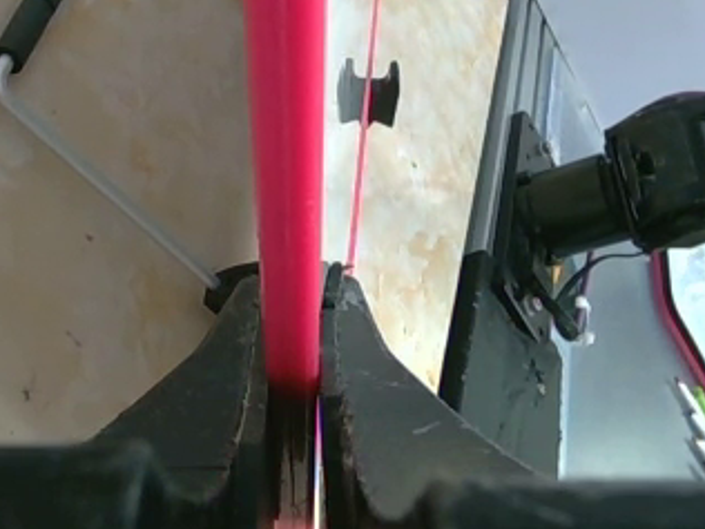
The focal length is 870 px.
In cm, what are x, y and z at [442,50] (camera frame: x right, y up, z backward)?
(6.2, 14.9, -60.2)

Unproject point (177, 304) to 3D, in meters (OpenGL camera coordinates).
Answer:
(-0.058, -0.013, -0.289)

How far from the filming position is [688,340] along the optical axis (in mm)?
965

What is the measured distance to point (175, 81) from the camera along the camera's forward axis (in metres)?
0.314

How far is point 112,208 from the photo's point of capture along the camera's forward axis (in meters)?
0.272

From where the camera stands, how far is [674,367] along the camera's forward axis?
3.125ft

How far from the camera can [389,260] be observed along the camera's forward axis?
0.448 m

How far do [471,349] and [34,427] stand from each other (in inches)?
12.00

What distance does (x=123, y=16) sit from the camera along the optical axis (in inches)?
11.60

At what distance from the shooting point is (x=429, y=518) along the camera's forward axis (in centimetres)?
3.9

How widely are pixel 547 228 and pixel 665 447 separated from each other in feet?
1.089

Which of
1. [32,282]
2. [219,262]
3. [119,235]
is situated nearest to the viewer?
[32,282]

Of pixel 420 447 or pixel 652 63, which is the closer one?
pixel 420 447

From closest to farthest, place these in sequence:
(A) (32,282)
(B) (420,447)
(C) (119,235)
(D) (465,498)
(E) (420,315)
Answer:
(D) (465,498) < (B) (420,447) < (A) (32,282) < (C) (119,235) < (E) (420,315)

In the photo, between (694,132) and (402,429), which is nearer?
(402,429)

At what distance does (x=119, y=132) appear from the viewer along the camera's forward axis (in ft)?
0.920

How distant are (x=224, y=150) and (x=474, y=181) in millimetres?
290

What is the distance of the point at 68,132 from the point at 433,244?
0.277m

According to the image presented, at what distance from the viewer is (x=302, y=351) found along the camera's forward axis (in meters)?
0.099

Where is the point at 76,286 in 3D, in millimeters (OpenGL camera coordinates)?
(-81, -7, -252)

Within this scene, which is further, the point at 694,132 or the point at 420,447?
the point at 694,132

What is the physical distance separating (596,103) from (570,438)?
0.443 metres

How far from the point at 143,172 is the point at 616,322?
590 mm
